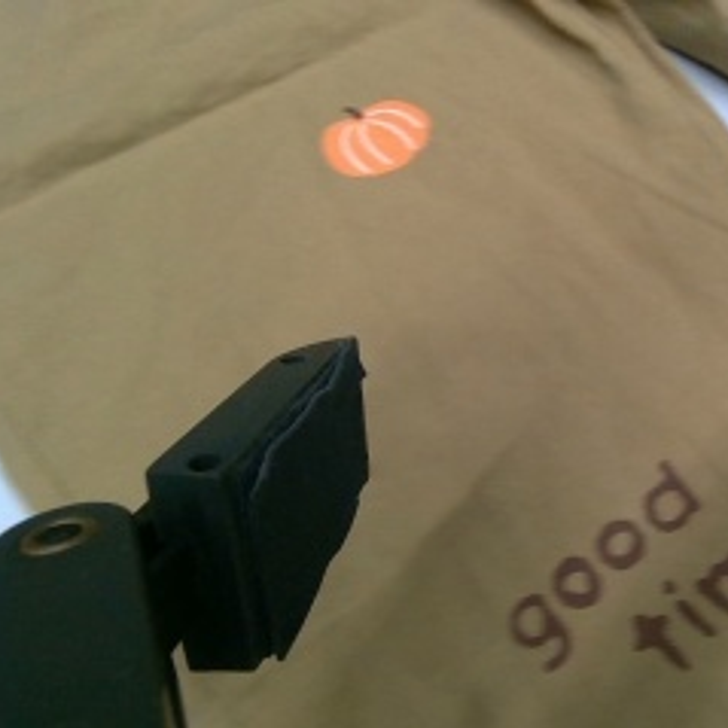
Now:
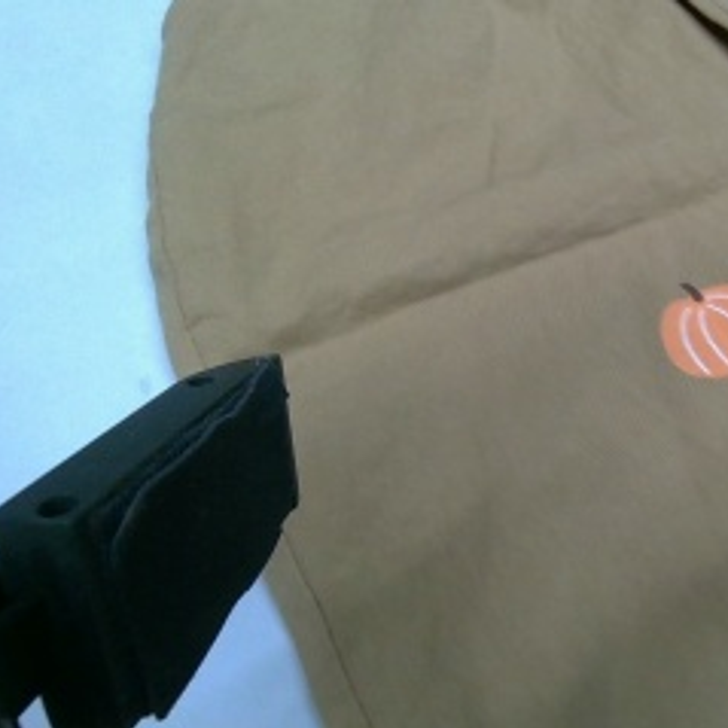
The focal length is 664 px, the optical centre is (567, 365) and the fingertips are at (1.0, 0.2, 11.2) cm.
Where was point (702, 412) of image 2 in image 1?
[364, 203]
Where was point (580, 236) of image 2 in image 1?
[245, 85]
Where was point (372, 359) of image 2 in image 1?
[48, 217]
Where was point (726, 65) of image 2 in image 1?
out of view
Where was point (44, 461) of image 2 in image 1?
out of view
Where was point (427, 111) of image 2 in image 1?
[85, 3]
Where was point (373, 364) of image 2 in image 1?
[49, 220]
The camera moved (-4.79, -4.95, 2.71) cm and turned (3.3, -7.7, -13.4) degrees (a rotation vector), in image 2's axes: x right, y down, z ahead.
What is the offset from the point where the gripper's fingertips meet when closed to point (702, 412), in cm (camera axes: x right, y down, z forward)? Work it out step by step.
In image 1: (364, 203)
Lens distortion: small
With the camera's turn undone = (364, 203) rotated by (-3.3, 7.7, 13.4) degrees = (496, 216)
Shift in x = 496 − 702 = -206 px
Pixels from centre = 496 − 567 = -71 px
Depth = (focal length × move right − pixels from centre × move ahead) ÷ shift = (664 × (-4.79) − (-71) × 2.71) ÷ (-206) = (-3180.56 − (-192.41)) ÷ (-206) = -2988.15 ÷ (-206) = 14.5 cm
Right of the camera = (x − centre x) × depth ÷ focal length = (702 − 567) × 14.5 ÷ 664 = 2.9 cm
Down from the camera = (y − centre y) × depth ÷ focal length = (412 − 365) × 14.5 ÷ 664 = 1.0 cm
From the fingertips = (right, down, depth) − fingertips = (2.9, 1.0, 14.5) − (1.0, 0.2, 11.2) = (1.9, 0.8, 3.3) cm
Between the fingers? no
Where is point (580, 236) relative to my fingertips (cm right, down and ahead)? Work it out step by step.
In image 1: (245, 85)
Lens distortion: small
With the camera's turn undone = (245, 85) rotated by (-3.3, 7.7, 13.4) degrees = (417, 89)
Shift in x = 417 − 580 = -163 px
Pixels from centre = 417 − 567 = -150 px
Depth = (focal length × move right − pixels from centre × move ahead) ÷ shift = (664 × (-4.79) − (-150) × 2.71) ÷ (-163) = (-3180.56 − (-406.5)) ÷ (-163) = -2774.06 ÷ (-163) = 17.0 cm
Right of the camera = (x − centre x) × depth ÷ focal length = (580 − 567) × 17.0 ÷ 664 = 0.3 cm
Down from the camera = (y − centre y) × depth ÷ focal length = (236 − 365) × 17.0 ÷ 664 = -3.3 cm
From the fingertips = (right, down, depth) − fingertips = (0.3, -3.3, 17.0) − (1.0, 0.2, 11.2) = (-0.7, -3.5, 5.8) cm
Between the fingers? no
